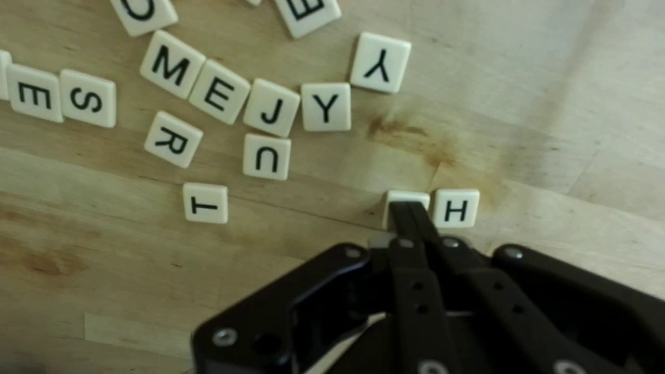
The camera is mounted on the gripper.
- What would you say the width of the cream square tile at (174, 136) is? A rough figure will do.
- 2cm
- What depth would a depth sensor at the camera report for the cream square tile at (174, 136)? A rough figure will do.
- 15cm
